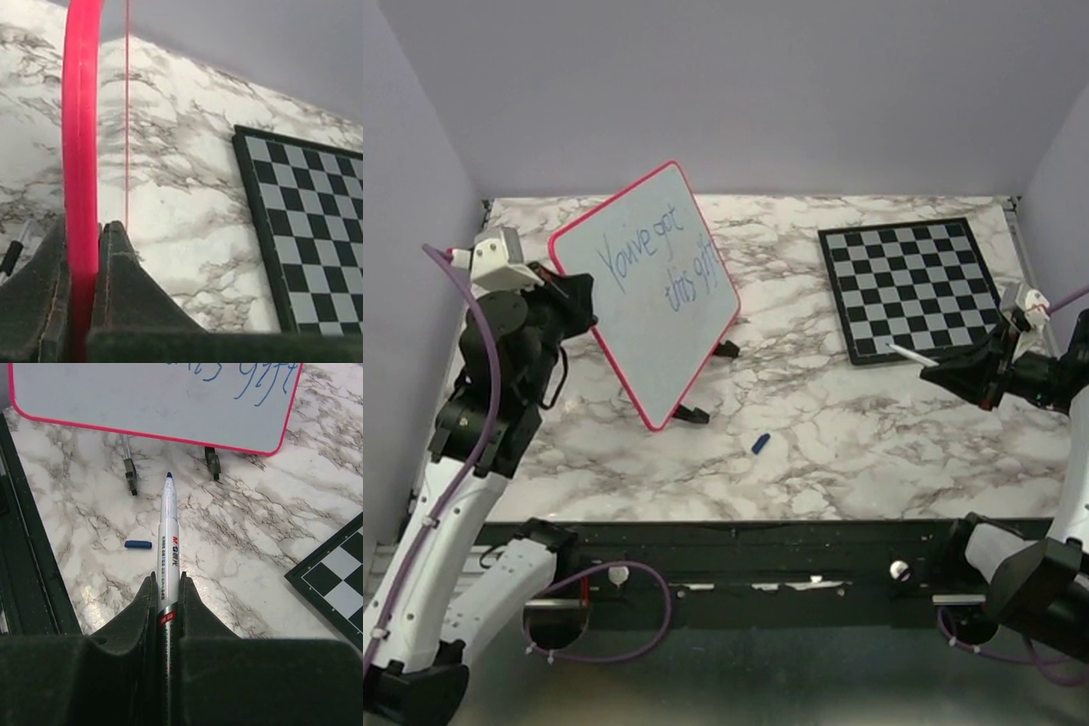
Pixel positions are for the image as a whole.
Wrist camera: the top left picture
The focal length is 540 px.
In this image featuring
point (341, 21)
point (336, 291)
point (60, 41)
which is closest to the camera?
point (60, 41)

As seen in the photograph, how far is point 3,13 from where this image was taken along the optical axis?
613 mm

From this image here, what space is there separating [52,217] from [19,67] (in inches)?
7.34

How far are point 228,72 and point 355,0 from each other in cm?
19.7

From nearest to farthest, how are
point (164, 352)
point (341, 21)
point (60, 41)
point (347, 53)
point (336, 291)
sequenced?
point (164, 352)
point (60, 41)
point (336, 291)
point (341, 21)
point (347, 53)

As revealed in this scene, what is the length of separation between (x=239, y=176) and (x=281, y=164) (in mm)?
69

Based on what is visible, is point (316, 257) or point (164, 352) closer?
point (164, 352)

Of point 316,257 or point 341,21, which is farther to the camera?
point 341,21

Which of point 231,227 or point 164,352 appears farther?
point 231,227

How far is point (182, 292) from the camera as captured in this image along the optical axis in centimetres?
57.8

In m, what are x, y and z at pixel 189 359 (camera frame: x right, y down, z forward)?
(0.000, 0.011, 0.033)

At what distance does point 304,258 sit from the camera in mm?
686

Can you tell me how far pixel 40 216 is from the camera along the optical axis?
0.518 metres

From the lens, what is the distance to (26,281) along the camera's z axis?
9.5 cm

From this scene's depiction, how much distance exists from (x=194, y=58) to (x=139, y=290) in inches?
28.42

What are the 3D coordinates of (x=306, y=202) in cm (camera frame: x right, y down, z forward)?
(16.5, 2.8, 74.2)

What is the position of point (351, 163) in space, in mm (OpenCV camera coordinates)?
(257, -29, 853)

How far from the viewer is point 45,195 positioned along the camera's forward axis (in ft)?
1.749

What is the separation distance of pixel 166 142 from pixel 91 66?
0.577 m

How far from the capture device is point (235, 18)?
2.413 ft

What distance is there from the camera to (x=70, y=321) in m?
0.086

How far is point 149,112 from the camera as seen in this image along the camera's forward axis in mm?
679

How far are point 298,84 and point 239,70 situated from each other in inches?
4.20
